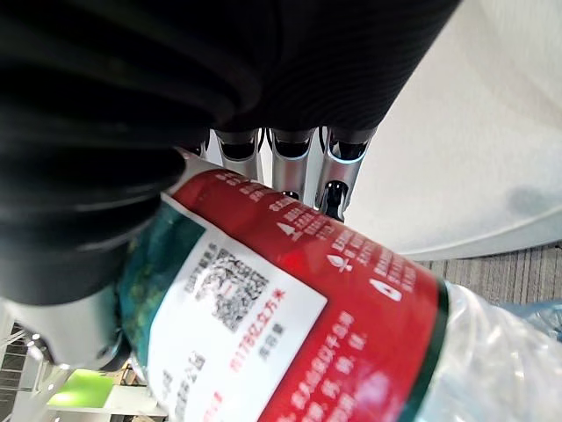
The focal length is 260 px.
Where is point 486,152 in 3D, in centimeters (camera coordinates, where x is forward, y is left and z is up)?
(29.6, -23.9, 7.8)

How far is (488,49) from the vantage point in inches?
11.67

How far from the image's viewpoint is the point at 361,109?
7.2cm

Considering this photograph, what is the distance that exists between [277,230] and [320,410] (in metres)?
0.043

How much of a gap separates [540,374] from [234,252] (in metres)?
0.079

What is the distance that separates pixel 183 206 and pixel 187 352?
0.040 metres

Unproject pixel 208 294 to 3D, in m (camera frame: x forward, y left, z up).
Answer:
(0.067, 0.016, -0.018)

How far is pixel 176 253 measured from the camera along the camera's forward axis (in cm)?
7.4

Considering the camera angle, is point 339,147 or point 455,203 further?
point 455,203

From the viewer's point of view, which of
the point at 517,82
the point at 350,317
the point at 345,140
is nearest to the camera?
the point at 350,317

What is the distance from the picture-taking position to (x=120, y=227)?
0.188ft

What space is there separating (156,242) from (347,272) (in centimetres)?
5.4

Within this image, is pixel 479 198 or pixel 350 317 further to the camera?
pixel 479 198

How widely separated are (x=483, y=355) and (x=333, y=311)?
3.6cm

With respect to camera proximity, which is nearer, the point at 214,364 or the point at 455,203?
the point at 214,364

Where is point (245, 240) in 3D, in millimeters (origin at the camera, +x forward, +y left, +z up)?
(73, 8, -5)

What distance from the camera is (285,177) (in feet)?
0.430

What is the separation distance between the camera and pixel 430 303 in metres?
0.068

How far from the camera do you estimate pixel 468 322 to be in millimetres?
66

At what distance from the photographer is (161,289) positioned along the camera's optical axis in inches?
2.82

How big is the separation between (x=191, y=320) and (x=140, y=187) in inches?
1.37

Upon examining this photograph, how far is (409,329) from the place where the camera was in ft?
0.205

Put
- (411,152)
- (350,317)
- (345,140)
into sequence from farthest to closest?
(411,152) → (345,140) → (350,317)
